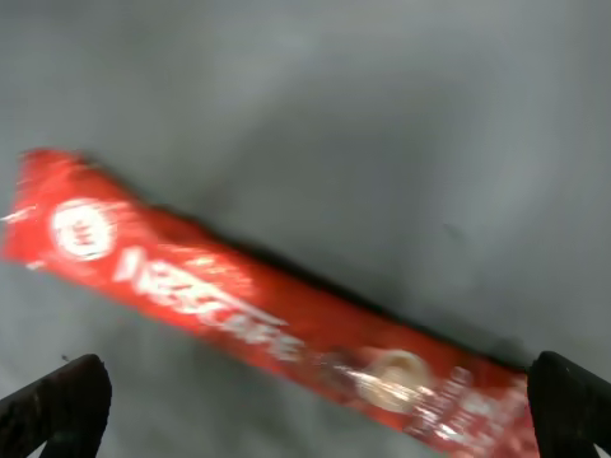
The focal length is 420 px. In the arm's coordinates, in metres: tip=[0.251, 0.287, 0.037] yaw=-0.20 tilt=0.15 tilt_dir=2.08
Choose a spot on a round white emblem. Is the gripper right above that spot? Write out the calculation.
Round white emblem: pixel (85, 229)
Where the gripper would land: (321, 356)
Gap right in the image: about -0.058 m
Gap up in the image: about 0.029 m
Image right, in the arm's axes = (cos(yaw), sin(yaw)) = (cos(-0.20), sin(-0.20)) = (0.980, -0.199)
Image up, in the arm's axes = (-sin(yaw), cos(yaw)) = (0.199, 0.980)
Move = gap right * image right + gap up * image up = -0.058 * (0.980, -0.199) + 0.029 * (0.199, 0.980) = (-0.051, 0.040) m
New position = tip + move = (0.251, 0.287) + (-0.051, 0.040) = (0.200, 0.327) m
Length of the move = sqrt((-0.051)^2 + 0.040^2) = 0.065 m
Lined up (within 0.02 m)? 0.065 >= 0.02, so no
